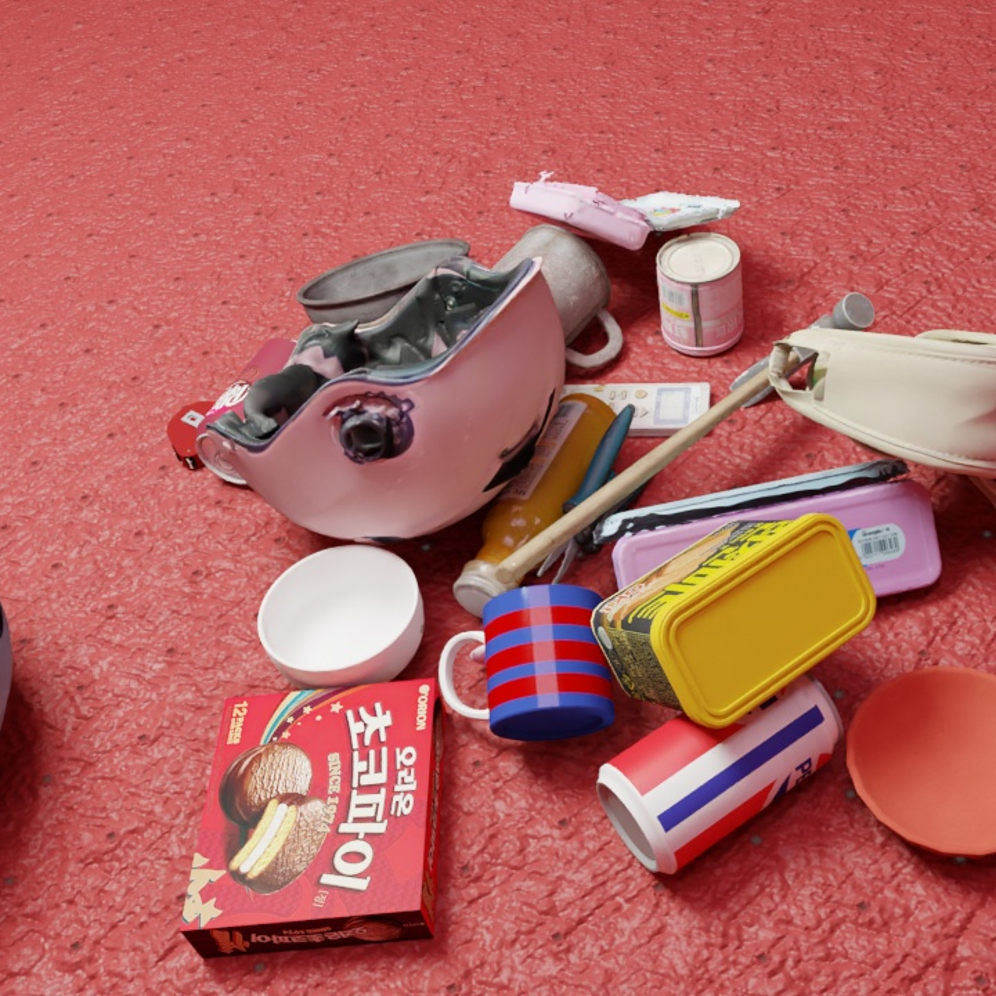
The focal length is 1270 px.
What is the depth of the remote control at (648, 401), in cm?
98.0
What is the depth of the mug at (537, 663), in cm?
77.5
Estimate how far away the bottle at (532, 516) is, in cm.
89.0
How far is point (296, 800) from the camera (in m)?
0.732
